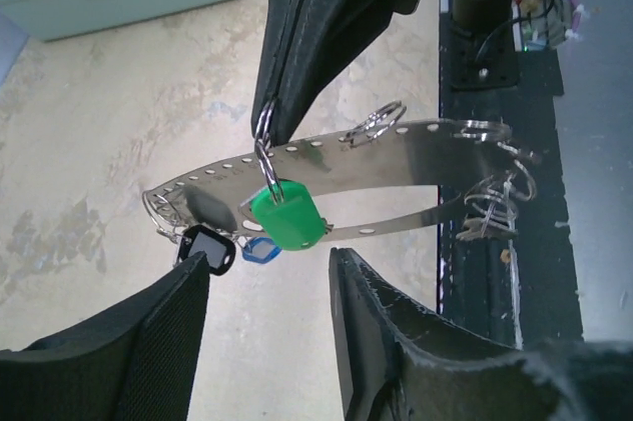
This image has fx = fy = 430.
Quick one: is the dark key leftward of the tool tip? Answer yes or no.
yes
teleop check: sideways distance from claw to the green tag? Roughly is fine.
5 mm to the right
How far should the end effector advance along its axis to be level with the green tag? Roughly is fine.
14 mm
